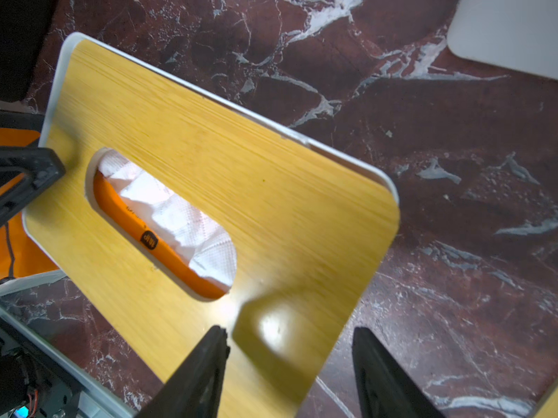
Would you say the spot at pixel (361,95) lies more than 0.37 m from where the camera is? No.
